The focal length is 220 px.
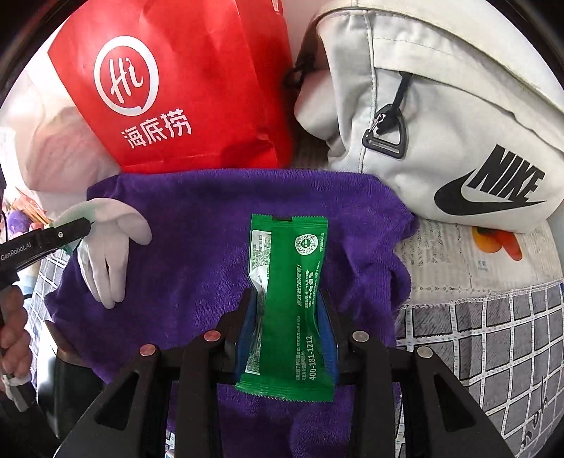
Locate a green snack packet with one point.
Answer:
[293,282]

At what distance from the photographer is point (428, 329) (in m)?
0.123

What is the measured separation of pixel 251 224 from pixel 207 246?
6.8cm

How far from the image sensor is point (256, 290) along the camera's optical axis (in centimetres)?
11.6

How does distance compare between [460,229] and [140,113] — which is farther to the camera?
[460,229]

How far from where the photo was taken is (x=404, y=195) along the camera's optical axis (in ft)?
0.496

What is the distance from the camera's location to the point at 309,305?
0.374 ft

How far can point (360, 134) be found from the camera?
142 millimetres

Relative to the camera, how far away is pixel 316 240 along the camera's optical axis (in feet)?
0.438

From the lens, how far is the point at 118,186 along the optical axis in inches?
8.61

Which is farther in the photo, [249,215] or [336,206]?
[249,215]

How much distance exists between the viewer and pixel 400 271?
119mm

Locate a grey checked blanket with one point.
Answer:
(493,345)

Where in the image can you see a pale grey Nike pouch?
[458,123]

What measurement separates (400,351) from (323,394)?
4.9cm

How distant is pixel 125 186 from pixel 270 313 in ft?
0.824

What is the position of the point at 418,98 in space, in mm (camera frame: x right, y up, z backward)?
(86, 93, -100)

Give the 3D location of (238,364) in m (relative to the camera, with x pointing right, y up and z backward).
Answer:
(-0.017, -0.043, -0.065)

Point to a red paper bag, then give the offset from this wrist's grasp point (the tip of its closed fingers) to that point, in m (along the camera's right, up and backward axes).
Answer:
(197, 87), offset (-0.066, 0.149, 0.008)

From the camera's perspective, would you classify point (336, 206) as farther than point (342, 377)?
Yes

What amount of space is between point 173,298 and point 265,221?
0.106 m
